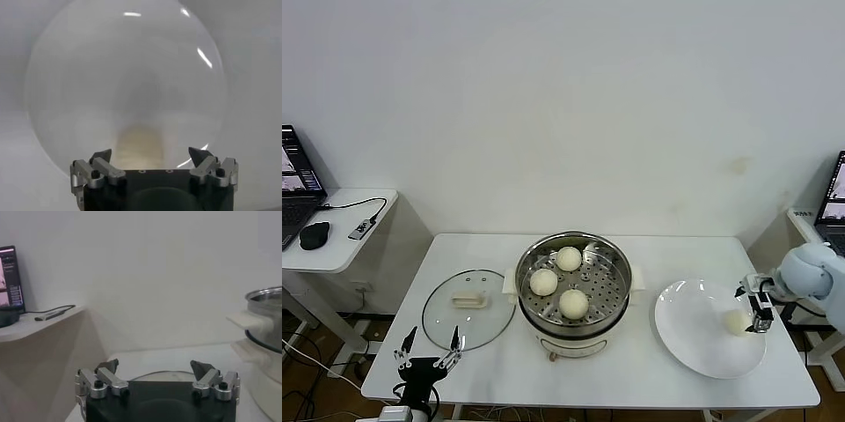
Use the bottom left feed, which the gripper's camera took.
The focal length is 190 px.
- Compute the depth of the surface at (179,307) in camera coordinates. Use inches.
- I'd say 27 inches.
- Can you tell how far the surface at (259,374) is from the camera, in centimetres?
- About 34 centimetres from the camera.
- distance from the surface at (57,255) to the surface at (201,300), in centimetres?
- ~56 centimetres
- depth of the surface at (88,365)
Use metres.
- It's roughly 0.80 metres from the lens.
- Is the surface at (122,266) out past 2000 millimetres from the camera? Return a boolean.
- false
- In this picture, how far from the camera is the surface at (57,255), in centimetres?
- 73 centimetres from the camera.
